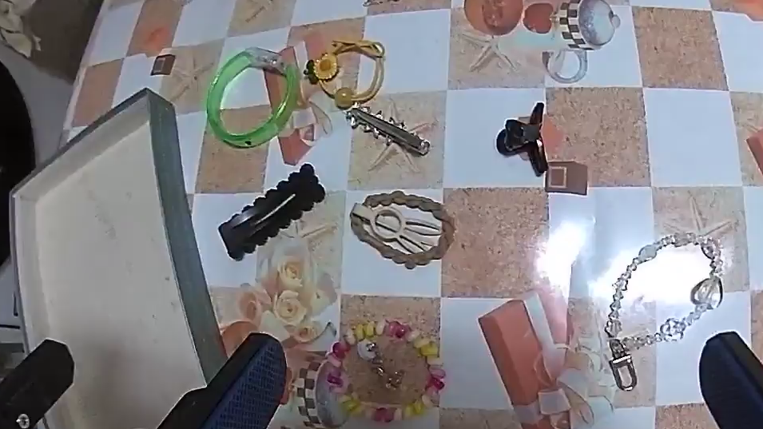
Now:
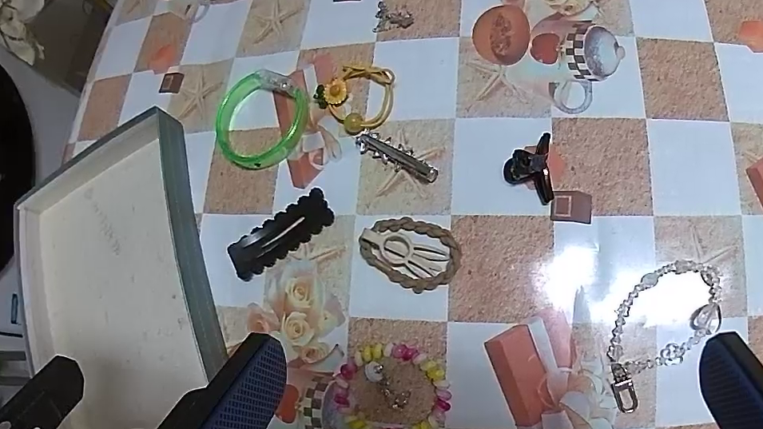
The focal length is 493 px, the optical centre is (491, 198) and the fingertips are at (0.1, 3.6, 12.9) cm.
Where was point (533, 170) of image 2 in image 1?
[527, 140]
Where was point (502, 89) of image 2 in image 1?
[495, 60]
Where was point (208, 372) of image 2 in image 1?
[202, 358]
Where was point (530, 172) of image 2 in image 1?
[524, 143]
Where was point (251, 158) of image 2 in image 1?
[242, 136]
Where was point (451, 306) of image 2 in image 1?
[445, 281]
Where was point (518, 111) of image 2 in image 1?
[511, 82]
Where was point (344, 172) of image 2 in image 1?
[335, 147]
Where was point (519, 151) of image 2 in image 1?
[512, 121]
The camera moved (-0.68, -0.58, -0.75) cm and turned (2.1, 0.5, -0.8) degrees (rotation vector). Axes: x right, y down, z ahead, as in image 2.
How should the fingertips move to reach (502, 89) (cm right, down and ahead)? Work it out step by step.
Same point in image 1: (495, 60)
Lens distortion: small
Without the rotation = (495, 60) rotated by (-2.1, -0.5, 0.8) degrees = (492, 79)
Shift in x = 492 − 502 = -10 px
Pixels from centre = 492 − 491 = 1 px
Depth = (focal length × move right − pixels from centre × move ahead) ÷ shift = (493 × (-0.68) − 1 × (-0.75)) ÷ (-10) = (-335.24 − (-0.75)) ÷ (-10) = -334.49 ÷ (-10) = 33.4 cm
Right of the camera = (x − centre x) × depth ÷ focal length = (502 − 491) × 33.4 ÷ 493 = 0.7 cm
Down from the camera = (y − centre y) × depth ÷ focal length = (89 − 198) × 33.4 ÷ 493 = -7.4 cm
From the fingertips = (right, down, depth) − fingertips = (0.7, -7.4, 33.4) − (0.1, 3.6, 12.9) = (0.6, -11.0, 20.5) cm
Is that point where the fingertips would close? no
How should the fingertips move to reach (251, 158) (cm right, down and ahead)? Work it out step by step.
Same point in image 1: (242, 136)
Lens distortion: too large to triangulate
Depth ≈ 32.4 cm
Right of the camera ≈ -17.2 cm
Down from the camera ≈ -2.9 cm
From the fingertips = (right, down, depth) − fingertips = (-17.2, -2.9, 32.4) − (0.1, 3.6, 12.9) = (-17.3, -6.5, 19.5) cm
Is that point where the fingertips would close? no
